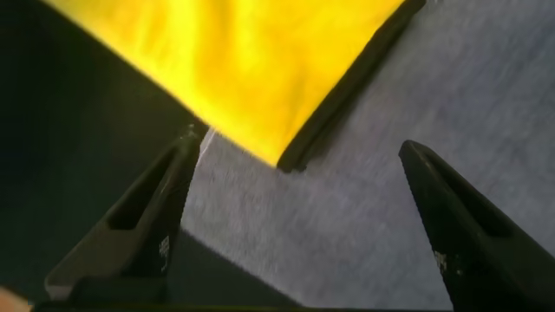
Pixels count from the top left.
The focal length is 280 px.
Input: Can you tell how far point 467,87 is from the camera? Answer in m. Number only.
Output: 0.175
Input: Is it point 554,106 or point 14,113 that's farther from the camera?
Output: point 14,113
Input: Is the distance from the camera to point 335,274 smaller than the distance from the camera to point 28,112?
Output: Yes.
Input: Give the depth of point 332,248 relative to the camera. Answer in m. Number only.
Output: 0.211
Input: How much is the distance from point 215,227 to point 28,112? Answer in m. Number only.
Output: 0.198
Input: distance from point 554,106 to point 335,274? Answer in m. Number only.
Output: 0.178
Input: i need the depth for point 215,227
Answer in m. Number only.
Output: 0.227
